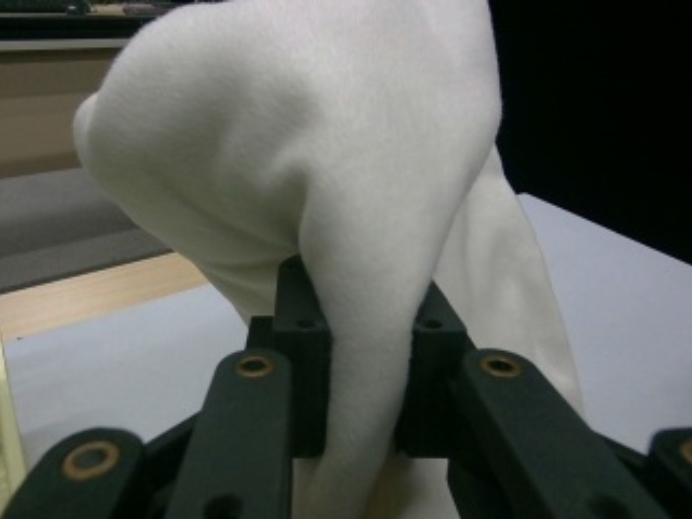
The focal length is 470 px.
Prompt: At what distance from the camera does the spot at (241,299) appear? No need to be exact.
Response: I'd say 126 mm.

Prompt: Find the distance between the spot at (336,169) and the camera. No need to be exact.
Response: 73 mm.

Prompt: Tell me how far it is between the spot at (619,254) and the spot at (210,31). No need to be exact.
Response: About 569 mm, straight-line.

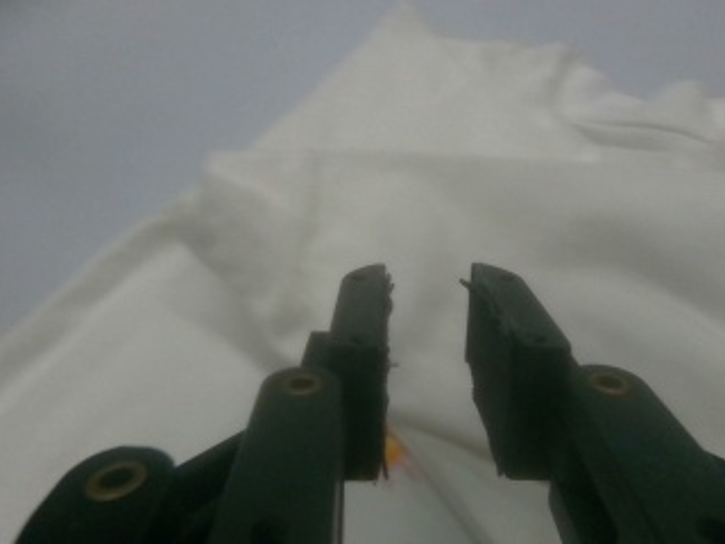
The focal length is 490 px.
Prompt: At what distance from the camera does the spot at (567,202) appear? No need to be exact.
Response: I'd say 160 mm.

Prompt: Find the distance between the spot at (293,153) and the camera. No need to be exact.
Response: 196 mm.

Prompt: Tell me how far it is between the spot at (361,62) and the spot at (248,114). No need to be exact.
Response: About 58 mm, straight-line.

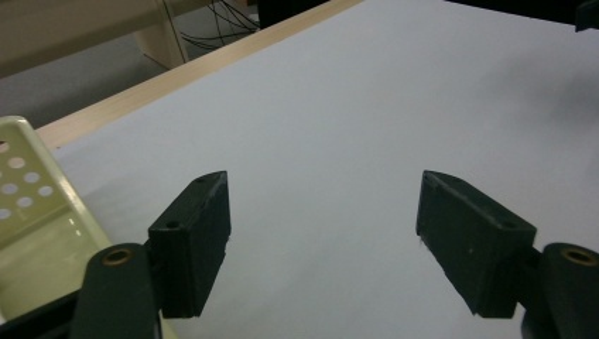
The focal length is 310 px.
Prompt: At what distance from the camera does the spot at (538,144) appear? No need to be exact.
Response: I'd say 278 mm.

Prompt: Find the distance between the spot at (112,86) and the camera. No need to be exact.
Response: 1788 mm.

Prompt: Tell me how far it is between the spot at (441,140) and the spot at (112,86). No need to be exact.
Response: About 1994 mm, straight-line.

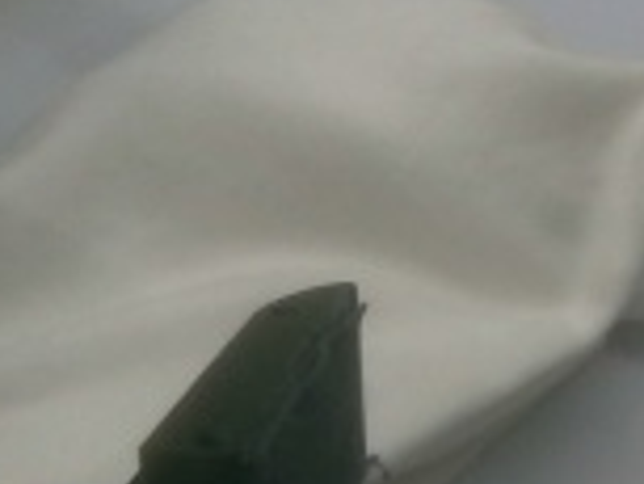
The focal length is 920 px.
Prompt: At what distance from the camera does the spot at (427,406) appear? No need to be exact.
Response: I'd say 148 mm.

Prompt: Find the distance between the spot at (528,44) and the camera. No need to be exact.
Response: 167 mm.

Prompt: Tell me how far it is between the spot at (27,473) and the spot at (195,465). No need to be exact.
Response: About 108 mm, straight-line.

